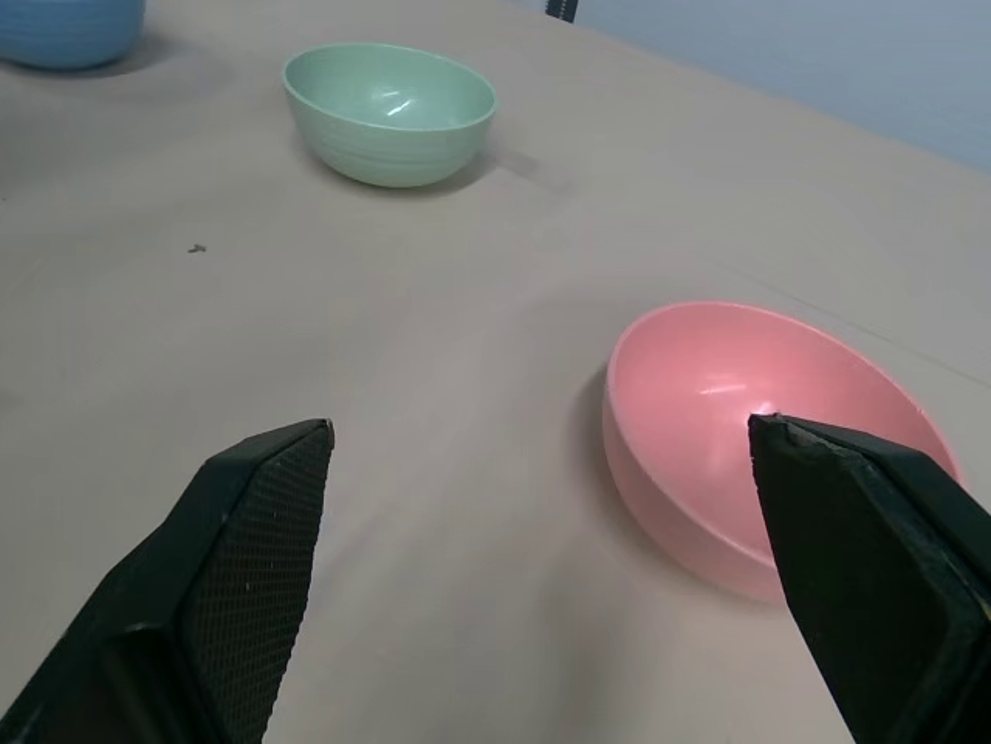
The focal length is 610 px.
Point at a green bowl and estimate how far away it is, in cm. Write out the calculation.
Pixel: (400, 135)
Edges: (291, 105), (488, 127)
Apparent span = sqrt((488 - 291)**2 + (127 - 105)**2) = 198 px
Real span ~ 11.2 cm
Depth = focal length * real span / apparent span = 610 * 11.2 / 198 = 34.5 cm
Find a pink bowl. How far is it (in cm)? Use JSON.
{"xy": [697, 365], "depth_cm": 27.4}
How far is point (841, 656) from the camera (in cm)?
7.4
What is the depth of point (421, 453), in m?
0.251
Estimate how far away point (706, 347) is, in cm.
27.3
